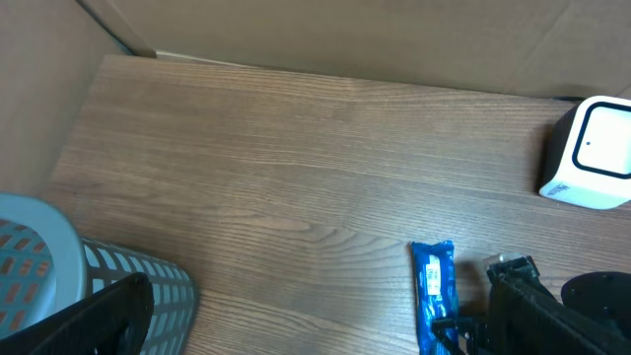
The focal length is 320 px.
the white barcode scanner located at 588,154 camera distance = 38.9 centimeters
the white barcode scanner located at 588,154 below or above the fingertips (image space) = above
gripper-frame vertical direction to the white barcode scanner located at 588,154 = down
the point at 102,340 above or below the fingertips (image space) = below
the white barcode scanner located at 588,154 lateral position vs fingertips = right 33.3 centimeters
